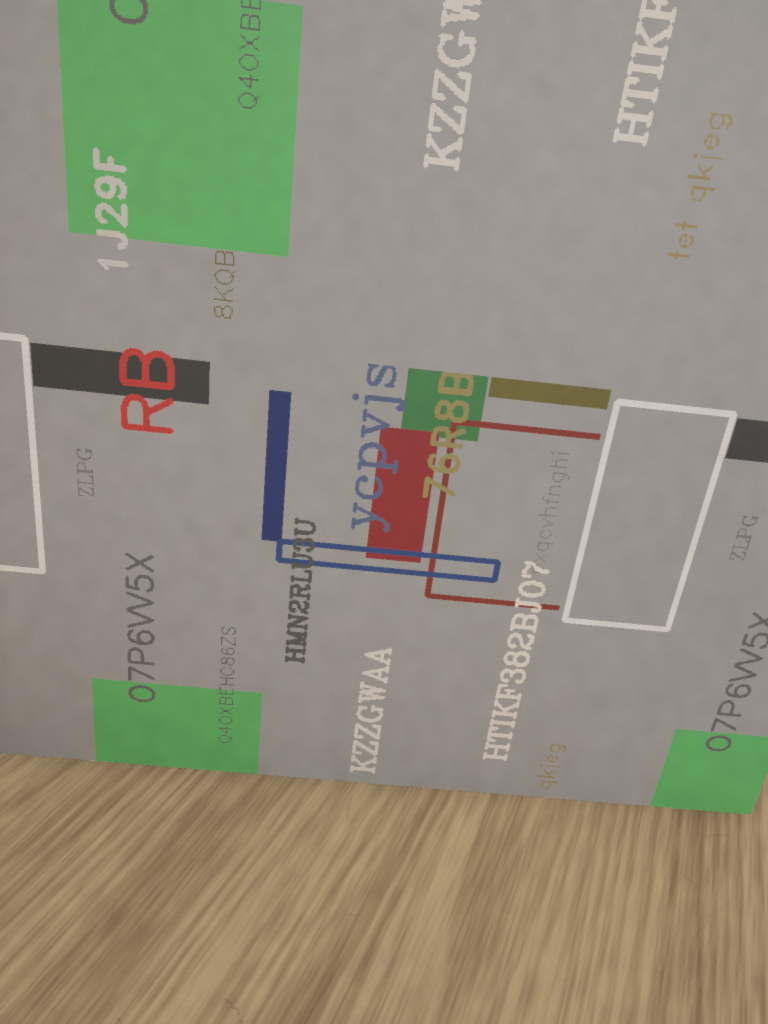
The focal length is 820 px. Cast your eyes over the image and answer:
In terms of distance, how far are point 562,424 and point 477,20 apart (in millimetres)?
72

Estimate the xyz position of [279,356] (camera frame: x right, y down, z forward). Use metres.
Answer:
(-0.020, -0.030, 0.157)

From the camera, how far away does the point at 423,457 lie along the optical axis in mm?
166

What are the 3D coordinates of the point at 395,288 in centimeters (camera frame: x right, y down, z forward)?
(0.2, -4.1, 15.2)

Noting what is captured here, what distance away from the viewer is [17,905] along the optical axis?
0.164m

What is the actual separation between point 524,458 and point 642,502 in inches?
1.06

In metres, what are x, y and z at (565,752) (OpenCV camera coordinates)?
(0.044, 0.058, 0.200)

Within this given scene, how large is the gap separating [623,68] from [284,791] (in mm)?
167

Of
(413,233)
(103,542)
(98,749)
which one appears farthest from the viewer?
(98,749)

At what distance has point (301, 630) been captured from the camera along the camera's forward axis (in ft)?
0.604

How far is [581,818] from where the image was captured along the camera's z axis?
0.663 feet

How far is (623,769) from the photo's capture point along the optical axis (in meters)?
0.202

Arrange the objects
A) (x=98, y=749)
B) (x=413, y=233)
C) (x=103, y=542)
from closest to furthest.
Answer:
1. (x=413, y=233)
2. (x=103, y=542)
3. (x=98, y=749)

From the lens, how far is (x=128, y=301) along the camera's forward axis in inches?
6.01

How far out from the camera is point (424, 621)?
0.183 meters

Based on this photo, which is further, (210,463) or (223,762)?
(223,762)

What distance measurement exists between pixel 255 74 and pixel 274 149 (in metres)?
0.012

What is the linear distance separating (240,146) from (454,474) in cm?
7.2

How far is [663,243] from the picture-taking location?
0.488ft

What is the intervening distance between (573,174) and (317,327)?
2.08 inches

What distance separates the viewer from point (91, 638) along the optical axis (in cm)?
18.5

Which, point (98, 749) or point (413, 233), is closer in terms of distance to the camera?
point (413, 233)
